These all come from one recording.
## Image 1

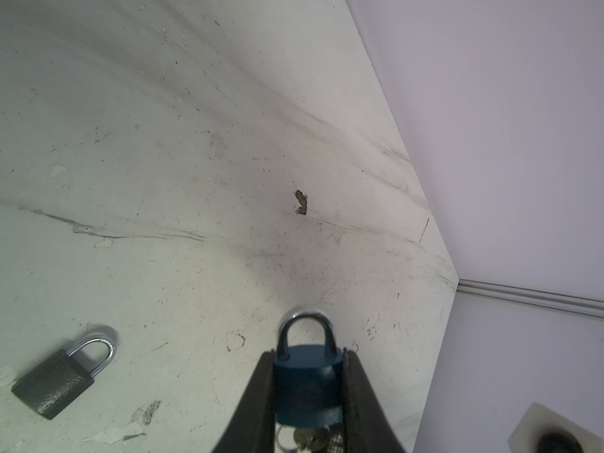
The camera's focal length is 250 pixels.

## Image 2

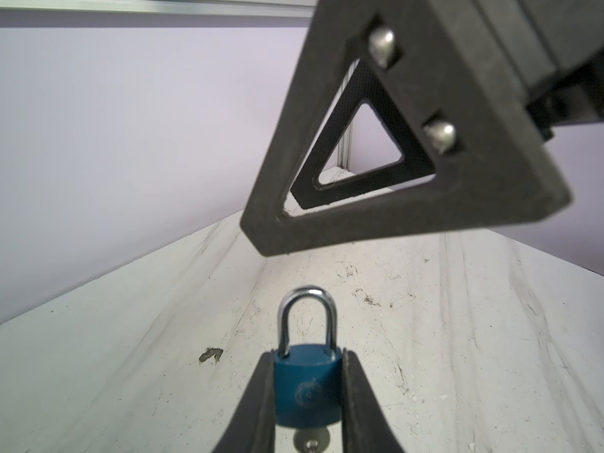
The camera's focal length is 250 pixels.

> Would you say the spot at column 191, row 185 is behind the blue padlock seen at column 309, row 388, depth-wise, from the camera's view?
Yes
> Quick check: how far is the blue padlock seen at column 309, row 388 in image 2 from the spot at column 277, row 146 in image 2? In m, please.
0.072
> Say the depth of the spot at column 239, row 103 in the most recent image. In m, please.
0.557
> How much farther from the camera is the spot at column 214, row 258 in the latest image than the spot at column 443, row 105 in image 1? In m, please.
0.079
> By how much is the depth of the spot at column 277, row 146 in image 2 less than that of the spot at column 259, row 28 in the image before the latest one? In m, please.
0.214
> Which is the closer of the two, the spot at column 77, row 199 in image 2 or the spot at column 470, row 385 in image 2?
spot at column 470, row 385 in image 2
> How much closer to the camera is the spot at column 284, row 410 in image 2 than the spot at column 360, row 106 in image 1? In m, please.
0.326
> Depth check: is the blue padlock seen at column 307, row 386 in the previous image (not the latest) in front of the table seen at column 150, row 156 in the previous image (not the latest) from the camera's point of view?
Yes
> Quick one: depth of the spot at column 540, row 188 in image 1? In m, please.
0.448
